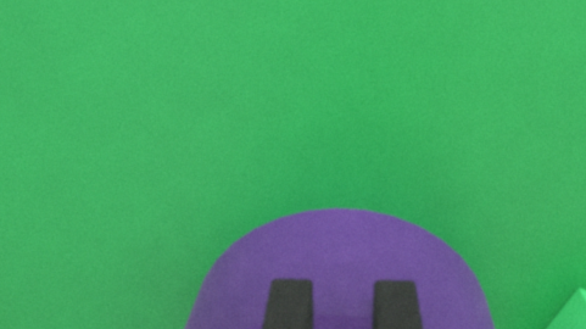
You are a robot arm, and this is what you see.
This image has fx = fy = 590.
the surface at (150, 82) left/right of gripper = left
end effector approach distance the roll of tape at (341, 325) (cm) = 1.2
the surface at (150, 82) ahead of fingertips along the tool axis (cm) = 6.0
